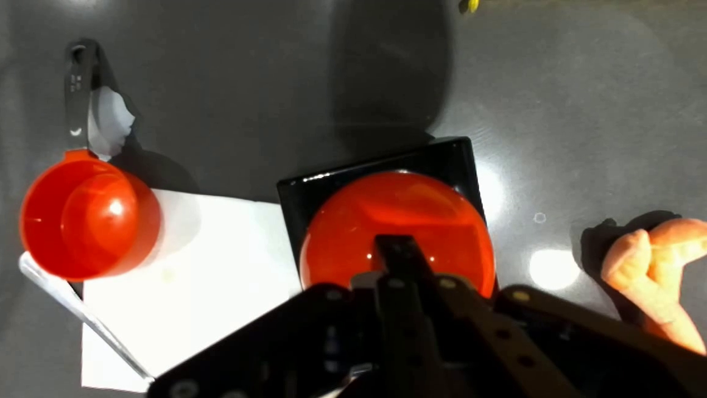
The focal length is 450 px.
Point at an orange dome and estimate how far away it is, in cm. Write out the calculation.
Position in the image: (391, 203)
Endpoints: (308, 228), (489, 237)
Size in the image = sqrt((489 - 308)^2 + (237 - 228)^2) = 181 px
Real size: about 7.9 cm
Depth = focal length * real size / size in the image = 450 * 7.9 / 181 = 19.6 cm
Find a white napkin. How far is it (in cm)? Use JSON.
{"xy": [215, 276], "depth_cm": 30.5}
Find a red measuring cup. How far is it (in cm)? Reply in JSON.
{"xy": [91, 209], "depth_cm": 30.1}
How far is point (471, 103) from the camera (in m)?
0.275
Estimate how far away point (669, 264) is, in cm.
25.5
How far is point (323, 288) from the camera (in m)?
0.121
